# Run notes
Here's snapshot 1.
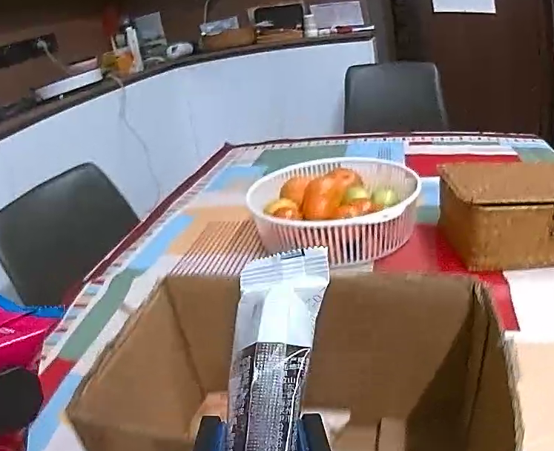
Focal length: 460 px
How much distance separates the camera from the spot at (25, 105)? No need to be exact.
About 1.4 m from the camera.
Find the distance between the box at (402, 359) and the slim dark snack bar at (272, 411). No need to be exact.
approx 0.2 m
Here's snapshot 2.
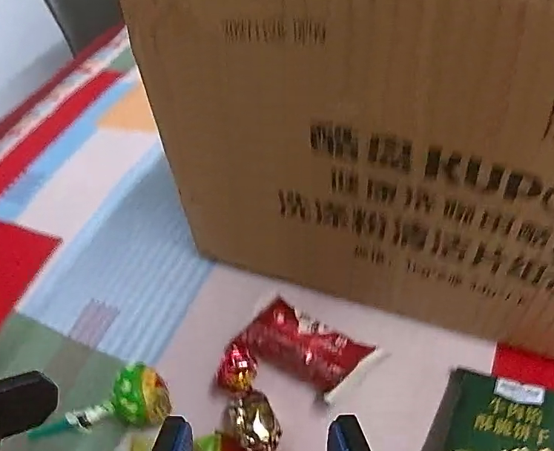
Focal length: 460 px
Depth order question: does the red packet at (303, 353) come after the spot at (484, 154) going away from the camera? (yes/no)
Yes
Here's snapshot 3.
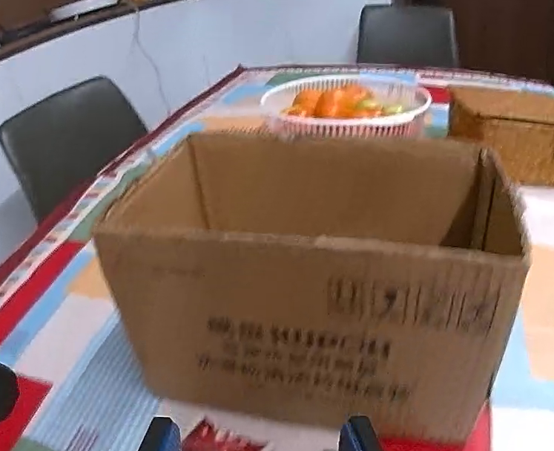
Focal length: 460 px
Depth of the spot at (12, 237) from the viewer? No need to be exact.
Close to 1.1 m.
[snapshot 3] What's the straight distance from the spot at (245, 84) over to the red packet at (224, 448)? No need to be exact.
It comes to 1.0 m.
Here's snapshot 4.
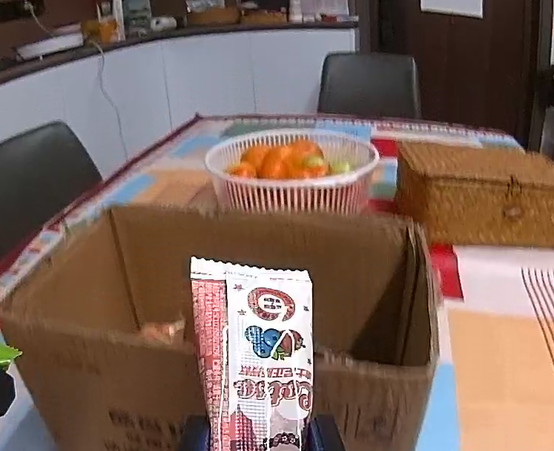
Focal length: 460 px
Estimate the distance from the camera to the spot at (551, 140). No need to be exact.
The camera is 2.0 m from the spot at (551, 140).
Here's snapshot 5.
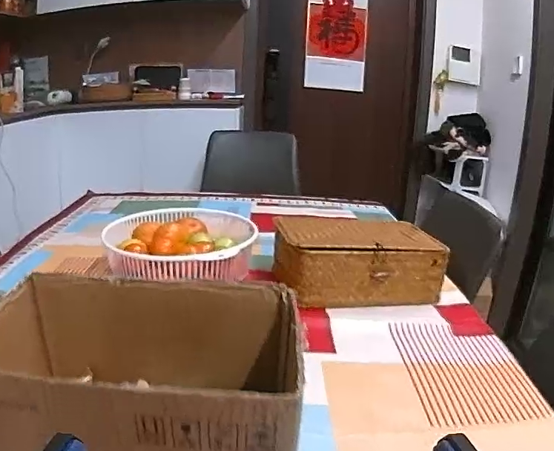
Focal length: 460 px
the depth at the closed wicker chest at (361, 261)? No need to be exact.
0.6 m from the camera.
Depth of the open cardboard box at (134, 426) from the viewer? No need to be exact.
It's about 0.2 m away.
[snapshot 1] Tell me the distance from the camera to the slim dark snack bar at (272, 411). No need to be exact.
Close to 0.1 m.
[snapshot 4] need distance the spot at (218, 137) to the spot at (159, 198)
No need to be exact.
0.4 m or so.
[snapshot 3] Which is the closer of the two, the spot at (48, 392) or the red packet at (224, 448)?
The red packet at (224, 448), by the look of it.
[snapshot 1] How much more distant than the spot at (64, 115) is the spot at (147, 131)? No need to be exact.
0.5 m farther.
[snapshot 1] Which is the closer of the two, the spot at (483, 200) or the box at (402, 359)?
Going with the box at (402, 359).
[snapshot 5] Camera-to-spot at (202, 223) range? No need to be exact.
Its depth is about 0.8 m.
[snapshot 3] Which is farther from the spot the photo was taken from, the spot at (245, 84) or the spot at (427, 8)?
The spot at (427, 8) is deeper.
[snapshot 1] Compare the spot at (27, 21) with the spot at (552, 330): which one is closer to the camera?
The spot at (552, 330) is closer to the camera.
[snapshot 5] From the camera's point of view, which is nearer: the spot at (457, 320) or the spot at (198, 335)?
The spot at (198, 335), it seems.
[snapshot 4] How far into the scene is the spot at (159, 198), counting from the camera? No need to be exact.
Approximately 0.7 m.
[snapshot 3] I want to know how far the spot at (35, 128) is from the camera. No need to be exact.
Roughly 0.9 m from the viewpoint.
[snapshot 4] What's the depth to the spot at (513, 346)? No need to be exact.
Close to 0.4 m.
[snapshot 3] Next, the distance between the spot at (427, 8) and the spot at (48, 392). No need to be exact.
Somewhere around 1.8 m.
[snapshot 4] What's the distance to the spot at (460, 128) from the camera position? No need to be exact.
I'd say 1.1 m.
